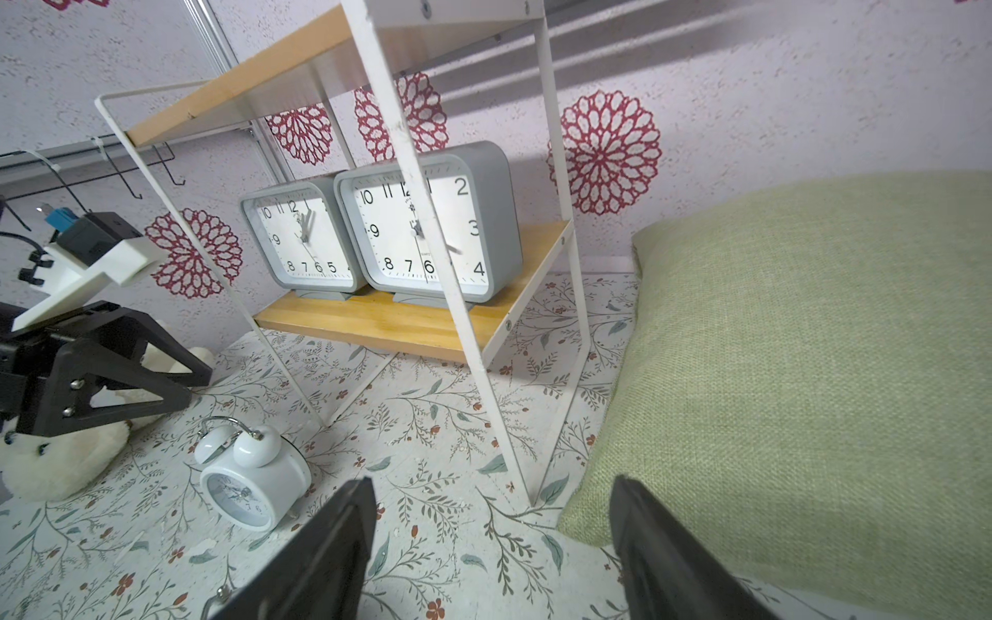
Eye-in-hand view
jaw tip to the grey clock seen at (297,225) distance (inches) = 13.2
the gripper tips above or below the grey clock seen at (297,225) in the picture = below
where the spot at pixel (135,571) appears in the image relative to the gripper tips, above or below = below
